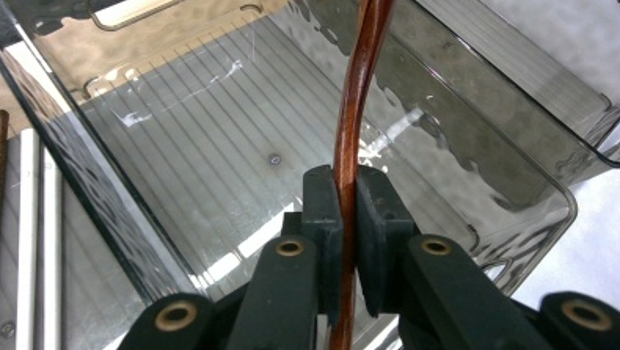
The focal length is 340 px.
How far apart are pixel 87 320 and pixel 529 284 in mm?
260

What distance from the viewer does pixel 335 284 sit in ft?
0.262

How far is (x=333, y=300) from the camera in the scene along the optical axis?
0.263ft

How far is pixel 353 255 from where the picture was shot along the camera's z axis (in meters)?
0.093

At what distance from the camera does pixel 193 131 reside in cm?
23.1

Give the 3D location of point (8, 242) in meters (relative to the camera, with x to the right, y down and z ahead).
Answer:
(-0.168, 0.038, 0.191)

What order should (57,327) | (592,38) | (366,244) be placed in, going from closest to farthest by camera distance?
1. (366,244)
2. (57,327)
3. (592,38)

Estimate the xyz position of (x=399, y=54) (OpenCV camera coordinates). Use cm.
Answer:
(5.1, -6.8, 19.1)

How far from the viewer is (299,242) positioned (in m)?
0.073

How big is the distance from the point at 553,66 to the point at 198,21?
0.990 ft

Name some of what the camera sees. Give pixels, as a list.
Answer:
- spoon (361, 76)

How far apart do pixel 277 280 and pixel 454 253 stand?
36mm

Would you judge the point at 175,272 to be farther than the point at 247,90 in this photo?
No

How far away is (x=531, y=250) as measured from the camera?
5.88 inches

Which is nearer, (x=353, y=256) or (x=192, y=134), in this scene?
(x=353, y=256)

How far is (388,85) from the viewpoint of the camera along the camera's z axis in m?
0.216

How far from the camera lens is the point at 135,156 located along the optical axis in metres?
0.219

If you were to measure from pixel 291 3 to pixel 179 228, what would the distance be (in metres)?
0.192
